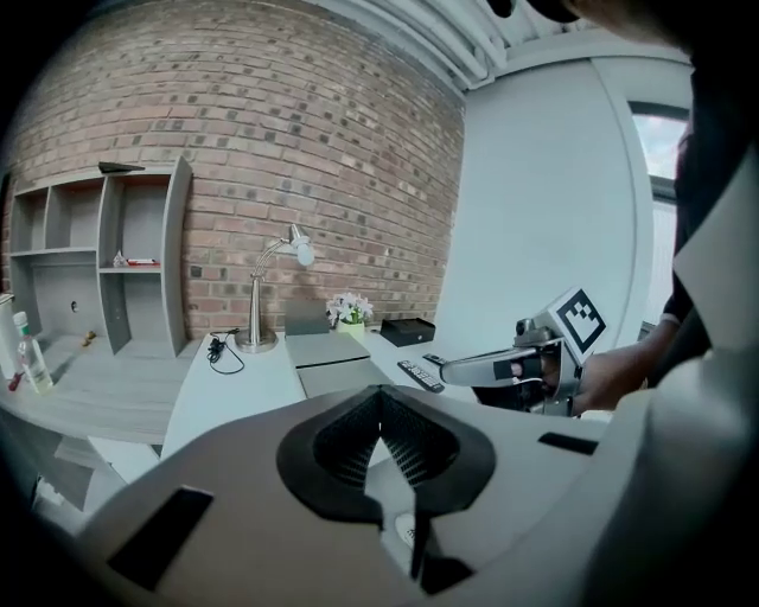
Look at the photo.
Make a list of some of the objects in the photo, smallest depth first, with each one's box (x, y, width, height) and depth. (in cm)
- black cable: [206, 328, 39, 47]; 44.4 cm
- black remote control: [397, 360, 48, 34]; 51.2 cm
- silver desk lamp: [235, 224, 79, 129]; 54.1 cm
- white flower pot: [336, 321, 29, 22]; 74.2 cm
- black box: [381, 318, 54, 29]; 75.3 cm

